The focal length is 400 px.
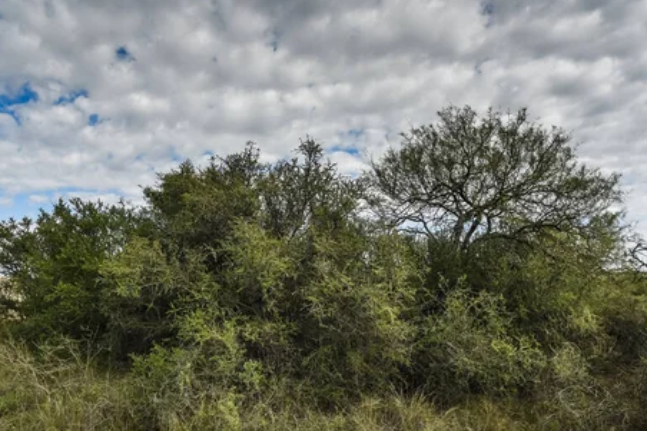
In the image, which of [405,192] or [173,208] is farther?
[405,192]

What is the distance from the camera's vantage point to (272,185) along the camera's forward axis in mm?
6739

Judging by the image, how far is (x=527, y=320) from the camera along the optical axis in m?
6.51

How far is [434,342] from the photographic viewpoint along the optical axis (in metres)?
5.83

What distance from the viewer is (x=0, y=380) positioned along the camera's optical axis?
519 cm

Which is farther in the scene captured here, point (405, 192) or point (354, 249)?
point (405, 192)

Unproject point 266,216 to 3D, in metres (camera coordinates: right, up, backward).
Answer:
(-0.93, -0.03, -6.49)

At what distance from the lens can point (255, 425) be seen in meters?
4.08

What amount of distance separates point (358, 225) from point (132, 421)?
399 centimetres

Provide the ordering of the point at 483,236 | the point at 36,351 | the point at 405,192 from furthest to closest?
1. the point at 405,192
2. the point at 483,236
3. the point at 36,351

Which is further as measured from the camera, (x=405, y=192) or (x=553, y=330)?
(x=405, y=192)

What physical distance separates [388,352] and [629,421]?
2.79 metres

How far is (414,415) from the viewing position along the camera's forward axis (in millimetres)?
4752

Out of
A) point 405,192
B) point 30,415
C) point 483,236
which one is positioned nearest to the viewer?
point 30,415

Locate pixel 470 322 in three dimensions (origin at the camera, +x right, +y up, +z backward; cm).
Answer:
(207, -153, -565)

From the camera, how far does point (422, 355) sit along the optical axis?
581cm

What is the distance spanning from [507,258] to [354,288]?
3406 mm

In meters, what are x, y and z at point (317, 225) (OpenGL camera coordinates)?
(-0.11, -0.17, -6.27)

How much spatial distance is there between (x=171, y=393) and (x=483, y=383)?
4.18 metres

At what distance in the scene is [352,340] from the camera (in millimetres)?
5310

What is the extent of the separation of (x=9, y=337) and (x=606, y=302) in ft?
35.0

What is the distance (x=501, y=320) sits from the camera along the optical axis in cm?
578

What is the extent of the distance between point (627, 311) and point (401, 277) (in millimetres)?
4696
